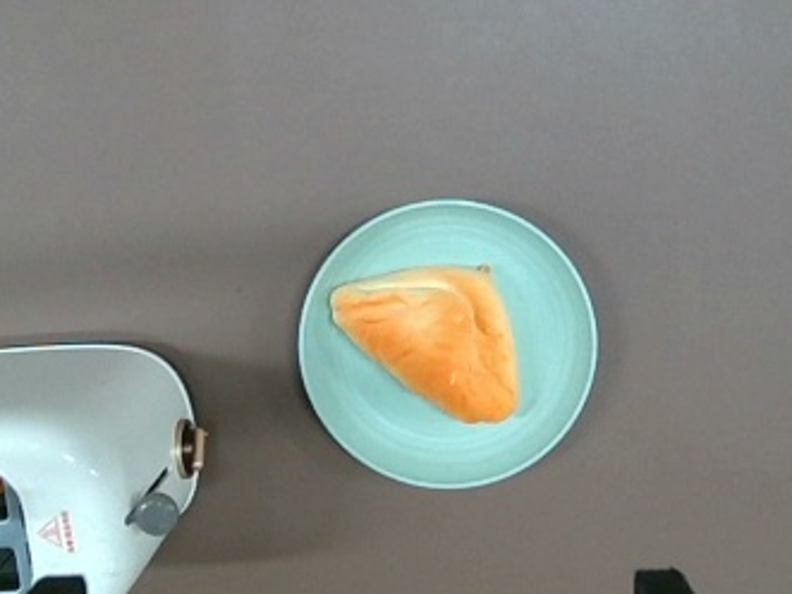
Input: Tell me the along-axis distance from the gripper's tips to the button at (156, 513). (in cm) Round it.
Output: 34 cm
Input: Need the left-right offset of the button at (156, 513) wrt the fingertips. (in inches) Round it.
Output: left by 6 in
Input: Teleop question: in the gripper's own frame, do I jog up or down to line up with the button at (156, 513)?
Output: down
